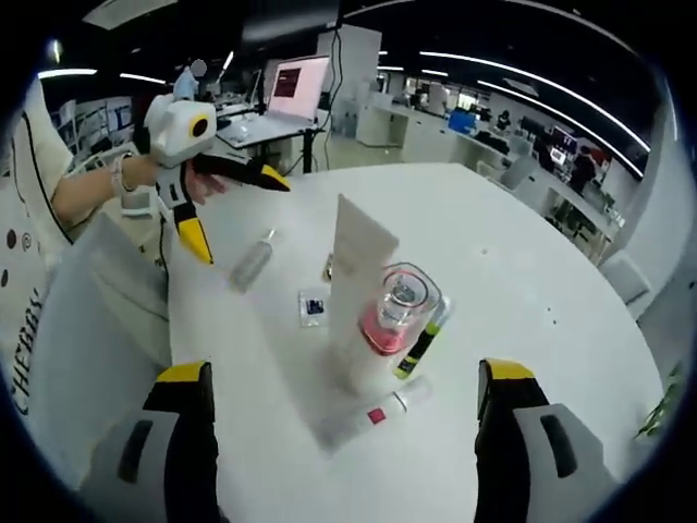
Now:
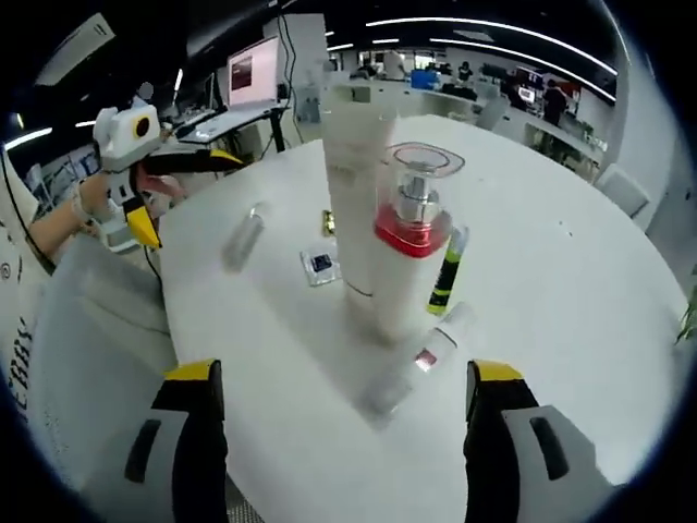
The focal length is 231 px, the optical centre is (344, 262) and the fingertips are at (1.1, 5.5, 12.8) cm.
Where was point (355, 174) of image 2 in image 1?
[355, 272]
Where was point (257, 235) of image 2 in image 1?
[264, 264]
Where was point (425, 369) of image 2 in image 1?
[374, 423]
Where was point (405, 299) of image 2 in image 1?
[369, 372]
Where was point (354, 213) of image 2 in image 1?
[347, 297]
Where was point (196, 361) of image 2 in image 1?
[188, 362]
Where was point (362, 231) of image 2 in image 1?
[349, 312]
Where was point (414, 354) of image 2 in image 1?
[368, 410]
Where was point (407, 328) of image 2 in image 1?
[370, 387]
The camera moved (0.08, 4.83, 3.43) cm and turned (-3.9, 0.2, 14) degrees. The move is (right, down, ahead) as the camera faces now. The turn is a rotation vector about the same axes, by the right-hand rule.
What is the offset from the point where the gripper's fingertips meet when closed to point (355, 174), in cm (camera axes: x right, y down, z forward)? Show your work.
Match in image 1: (355, 272)
Lens distortion: small
Corrected for the turn = (355, 272) rotated by (3.9, -0.2, -14) degrees = (354, 254)
Disparity in y = 254 - 174 = 80 px
Pixels from centre = 254 - 262 = -8 px
Depth = (focal length * move down - pixels from centre * move ahead) / disparity = (231 * 4.83 - (-8) * 3.43) / 80 = (1115.73 - (-27.44)) / 80 = 1143.17 / 80 = 14.3 cm
Right of the camera: about 0.7 cm
Down from the camera: about -5.7 cm
Offset = (right, down, depth) - fingertips = (0.7, -5.7, 14.3) - (1.1, 5.5, 12.8) = (-0.4, -11.2, 1.5) cm
Would the fingertips close on that exact spot? no
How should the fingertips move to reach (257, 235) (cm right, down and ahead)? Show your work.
Match in image 1: (264, 264)
Lens distortion: small
Corrected for the turn = (264, 264) rotated by (3.9, -0.2, -14) degrees = (264, 268)
Disparity in y = 268 - 235 = 33 px
Pixels from centre = 268 - 262 = 6 px
Depth = (focal length * move down - pixels from centre * move ahead) / disparity = (231 * 4.83 - 6 * 3.43) / 33 = (1115.73 - 20.58) / 33 = 1095.15 / 33 = 33.2 cm
Right of the camera: about -13.3 cm
Down from the camera: about -4.0 cm
Offset = (right, down, depth) - fingertips = (-13.3, -4.0, 33.2) - (1.1, 5.5, 12.8) = (-14.4, -9.5, 20.4) cm
Would the fingertips close on that exact spot? no
